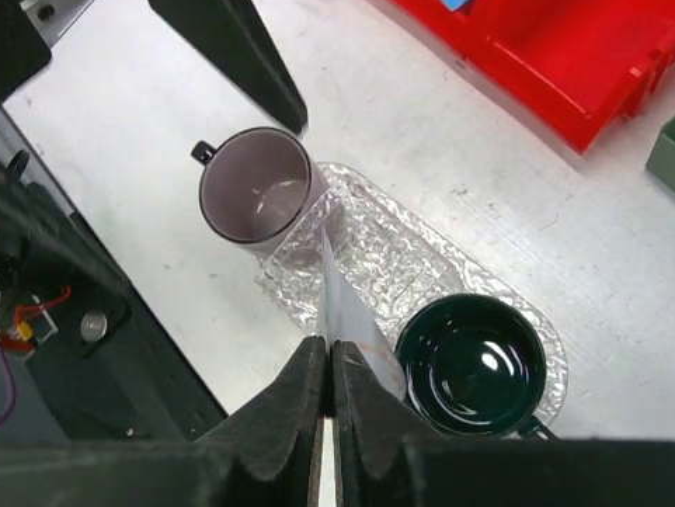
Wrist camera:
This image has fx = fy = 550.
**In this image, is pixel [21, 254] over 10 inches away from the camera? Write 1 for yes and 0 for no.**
1

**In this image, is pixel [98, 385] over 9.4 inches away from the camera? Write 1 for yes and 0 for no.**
1

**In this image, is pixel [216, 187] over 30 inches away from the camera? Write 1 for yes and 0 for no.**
0

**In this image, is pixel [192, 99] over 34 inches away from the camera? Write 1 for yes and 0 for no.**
0

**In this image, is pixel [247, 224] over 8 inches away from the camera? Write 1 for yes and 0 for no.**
1

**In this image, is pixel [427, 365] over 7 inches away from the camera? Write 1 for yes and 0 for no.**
1

